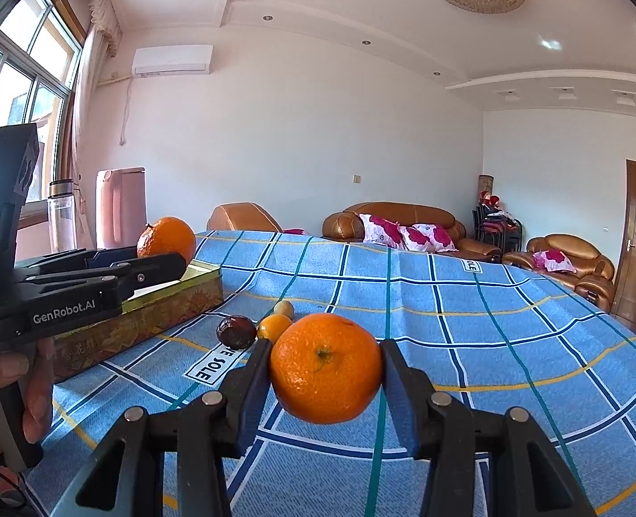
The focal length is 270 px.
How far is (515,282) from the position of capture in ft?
1.267

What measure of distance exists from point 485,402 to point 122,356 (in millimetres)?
356

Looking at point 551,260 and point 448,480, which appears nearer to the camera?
point 448,480

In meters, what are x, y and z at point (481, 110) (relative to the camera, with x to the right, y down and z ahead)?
(2.826, -2.652, 3.646)

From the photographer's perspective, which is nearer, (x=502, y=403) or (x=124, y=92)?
(x=502, y=403)

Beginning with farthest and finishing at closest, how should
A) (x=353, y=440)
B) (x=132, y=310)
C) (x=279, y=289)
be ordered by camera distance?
1. (x=279, y=289)
2. (x=132, y=310)
3. (x=353, y=440)

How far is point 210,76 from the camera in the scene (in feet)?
6.928

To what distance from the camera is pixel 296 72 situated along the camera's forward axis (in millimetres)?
2444

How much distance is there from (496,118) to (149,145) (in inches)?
196.26

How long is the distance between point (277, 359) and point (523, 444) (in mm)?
88

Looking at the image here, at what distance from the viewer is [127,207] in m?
0.474

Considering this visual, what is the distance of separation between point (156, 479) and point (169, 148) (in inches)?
108.34

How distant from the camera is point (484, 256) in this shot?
283.4 cm

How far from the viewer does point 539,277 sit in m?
0.368

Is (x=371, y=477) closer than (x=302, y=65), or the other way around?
(x=371, y=477)

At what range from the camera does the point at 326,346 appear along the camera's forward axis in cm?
9.6

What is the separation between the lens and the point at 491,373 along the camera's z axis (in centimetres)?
21.7

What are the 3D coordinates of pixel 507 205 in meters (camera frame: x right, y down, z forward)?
(2.992, -0.897, 3.543)

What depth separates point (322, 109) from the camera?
267.4 centimetres

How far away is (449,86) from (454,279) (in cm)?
423.6

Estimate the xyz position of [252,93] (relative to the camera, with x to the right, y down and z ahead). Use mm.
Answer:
(-663, -1663, 2339)

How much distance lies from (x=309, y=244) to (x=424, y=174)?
3.426 m

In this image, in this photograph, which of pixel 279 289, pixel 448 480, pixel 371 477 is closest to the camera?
pixel 448 480
